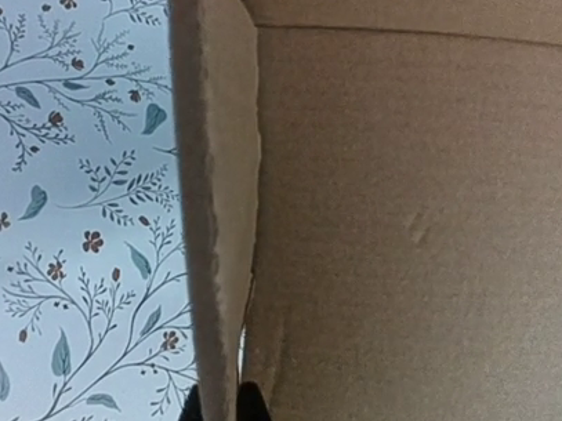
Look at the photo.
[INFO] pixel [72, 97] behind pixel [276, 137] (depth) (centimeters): 20.8
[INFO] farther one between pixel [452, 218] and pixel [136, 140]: pixel [136, 140]
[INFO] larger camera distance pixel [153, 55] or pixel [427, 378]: pixel [153, 55]
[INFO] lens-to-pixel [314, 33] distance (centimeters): 10.9
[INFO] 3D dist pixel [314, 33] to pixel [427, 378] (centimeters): 9.8
